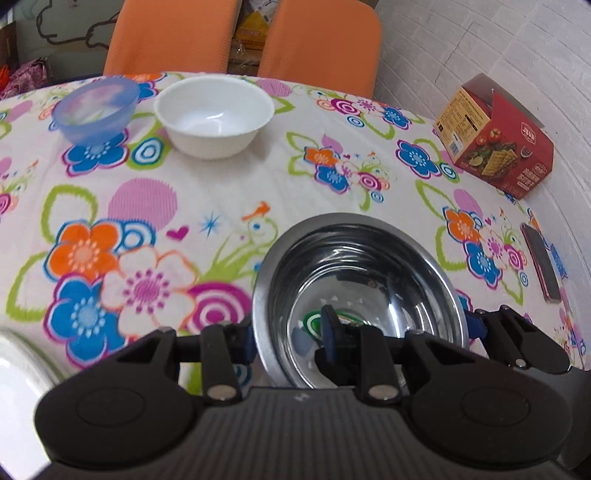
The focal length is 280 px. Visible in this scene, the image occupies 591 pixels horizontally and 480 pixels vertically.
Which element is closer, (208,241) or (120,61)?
(208,241)

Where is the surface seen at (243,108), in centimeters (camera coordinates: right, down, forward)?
(-6.5, -14.7, 26.3)

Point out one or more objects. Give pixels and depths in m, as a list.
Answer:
- phone (541, 266): 0.346 m
- flowered tablecloth (148, 207): 0.198 m
- steel bowl (362, 281): 0.172 m
- white bowl (214, 115): 0.268 m
- translucent blue bowl (94, 111): 0.230 m
- red cracker box (495, 137): 0.342 m

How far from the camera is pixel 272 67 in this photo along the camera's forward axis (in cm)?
66.6

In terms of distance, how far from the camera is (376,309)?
173mm

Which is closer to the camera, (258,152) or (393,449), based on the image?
(393,449)

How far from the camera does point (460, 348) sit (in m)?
0.079

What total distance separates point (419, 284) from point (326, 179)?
152 mm

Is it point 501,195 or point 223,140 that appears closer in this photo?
point 223,140

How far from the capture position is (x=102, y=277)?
6.21 inches

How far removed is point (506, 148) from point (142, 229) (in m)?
0.522

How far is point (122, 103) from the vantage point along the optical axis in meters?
0.231

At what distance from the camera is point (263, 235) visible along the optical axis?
0.219 meters

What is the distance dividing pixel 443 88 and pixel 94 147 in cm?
85.3

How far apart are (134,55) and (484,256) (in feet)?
3.019

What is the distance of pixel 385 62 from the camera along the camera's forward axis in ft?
2.908

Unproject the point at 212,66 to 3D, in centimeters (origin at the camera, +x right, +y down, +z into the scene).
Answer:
(-24.9, -47.9, 59.1)

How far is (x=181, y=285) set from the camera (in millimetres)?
177
